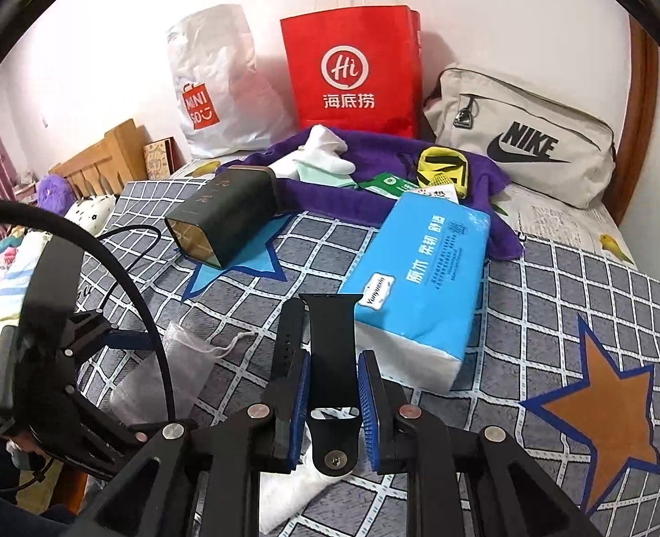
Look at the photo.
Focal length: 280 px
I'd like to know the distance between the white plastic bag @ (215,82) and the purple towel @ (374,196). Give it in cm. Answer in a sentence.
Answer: The white plastic bag @ (215,82) and the purple towel @ (374,196) are 38.0 cm apart.
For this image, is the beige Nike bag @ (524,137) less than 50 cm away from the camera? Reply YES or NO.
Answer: YES
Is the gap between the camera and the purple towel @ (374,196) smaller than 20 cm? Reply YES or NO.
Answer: NO
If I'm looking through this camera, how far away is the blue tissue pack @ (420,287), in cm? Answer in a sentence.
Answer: The blue tissue pack @ (420,287) has a depth from the camera of 16.6 cm.
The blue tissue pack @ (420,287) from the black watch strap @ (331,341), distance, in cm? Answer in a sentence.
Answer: The blue tissue pack @ (420,287) and the black watch strap @ (331,341) are 7.2 cm apart.
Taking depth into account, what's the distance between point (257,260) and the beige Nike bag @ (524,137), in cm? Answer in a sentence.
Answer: The actual distance between point (257,260) and the beige Nike bag @ (524,137) is close to 41.8 cm.
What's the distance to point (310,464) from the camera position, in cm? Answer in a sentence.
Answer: Point (310,464) is at a depth of 13.9 cm.
